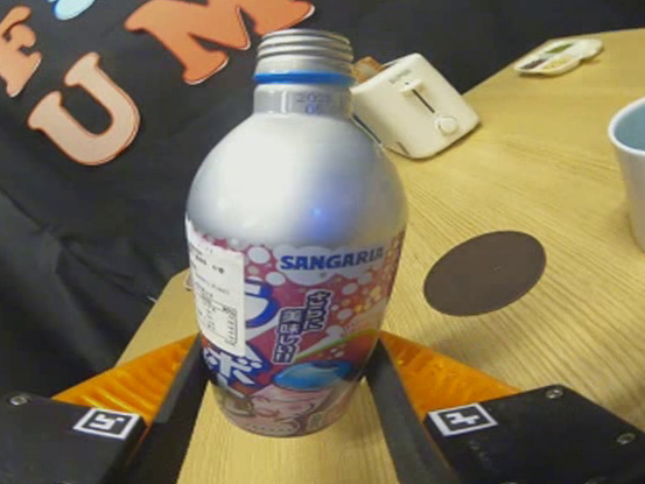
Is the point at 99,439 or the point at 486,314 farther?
the point at 486,314

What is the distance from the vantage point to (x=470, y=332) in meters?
0.24

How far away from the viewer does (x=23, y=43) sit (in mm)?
654

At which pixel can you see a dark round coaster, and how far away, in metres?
[485, 272], 0.271 metres

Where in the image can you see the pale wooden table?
[603,331]

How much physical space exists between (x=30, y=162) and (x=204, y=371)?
1.04 m

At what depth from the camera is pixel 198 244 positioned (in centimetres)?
9.9

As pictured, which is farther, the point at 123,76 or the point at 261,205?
the point at 123,76

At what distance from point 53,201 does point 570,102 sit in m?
1.15

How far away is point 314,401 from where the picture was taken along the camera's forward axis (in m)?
0.13

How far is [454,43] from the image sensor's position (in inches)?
29.00

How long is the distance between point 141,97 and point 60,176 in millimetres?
345

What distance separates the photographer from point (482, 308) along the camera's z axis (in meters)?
0.24

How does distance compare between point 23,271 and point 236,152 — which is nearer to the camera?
point 236,152

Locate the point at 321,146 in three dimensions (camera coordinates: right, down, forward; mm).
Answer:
(0, -27, 92)

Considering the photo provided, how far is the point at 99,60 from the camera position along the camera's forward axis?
0.72 metres

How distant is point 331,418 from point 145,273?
3.153 ft

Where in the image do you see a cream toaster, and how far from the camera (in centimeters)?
(414, 105), 49.2 centimeters

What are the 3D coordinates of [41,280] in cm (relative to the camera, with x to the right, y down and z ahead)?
(-75.7, 14.4, 83.7)

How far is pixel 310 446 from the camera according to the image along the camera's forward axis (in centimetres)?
21.9
